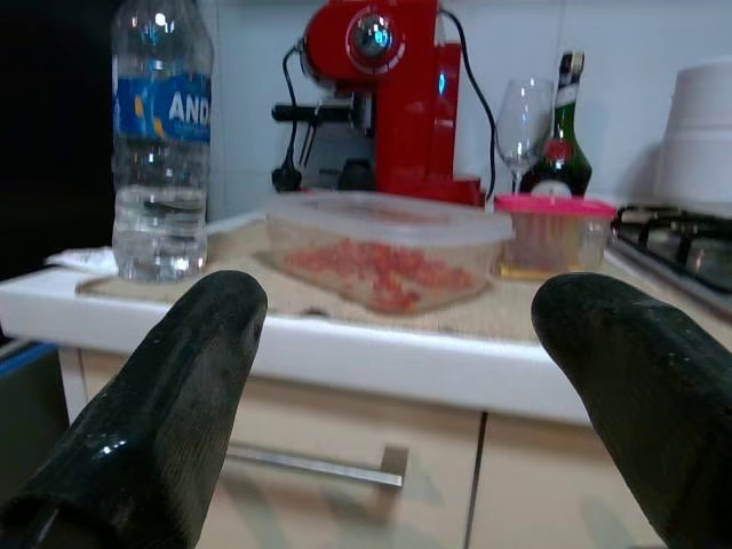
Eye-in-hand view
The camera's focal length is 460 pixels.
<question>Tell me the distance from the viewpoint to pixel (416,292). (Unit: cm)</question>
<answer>29.7 centimetres</answer>
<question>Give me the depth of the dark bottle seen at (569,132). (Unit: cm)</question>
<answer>64.7 centimetres</answer>
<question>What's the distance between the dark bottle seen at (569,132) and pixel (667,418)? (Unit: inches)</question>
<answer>26.5 inches</answer>
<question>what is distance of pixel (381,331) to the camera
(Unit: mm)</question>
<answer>267 millimetres</answer>
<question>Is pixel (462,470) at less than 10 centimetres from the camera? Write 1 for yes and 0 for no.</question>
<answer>0</answer>
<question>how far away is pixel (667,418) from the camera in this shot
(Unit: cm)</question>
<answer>6.5 centimetres</answer>
